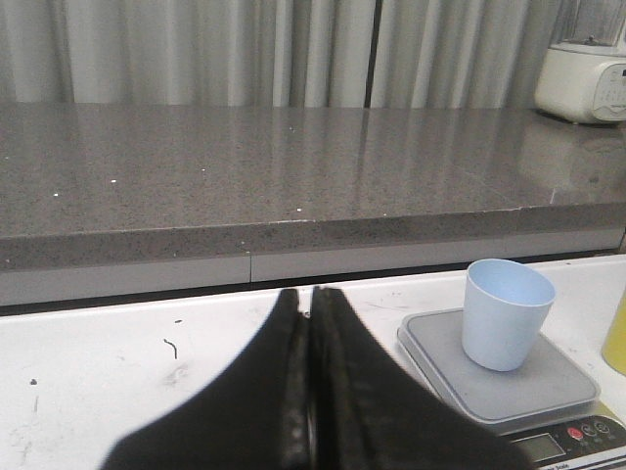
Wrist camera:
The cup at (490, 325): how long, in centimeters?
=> 10.2 centimeters
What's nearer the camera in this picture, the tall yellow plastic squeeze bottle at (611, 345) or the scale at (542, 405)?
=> the scale
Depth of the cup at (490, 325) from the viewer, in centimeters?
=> 42.4 centimeters
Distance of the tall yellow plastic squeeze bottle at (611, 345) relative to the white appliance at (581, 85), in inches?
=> 31.9 inches
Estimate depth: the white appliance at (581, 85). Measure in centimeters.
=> 112.5 centimeters
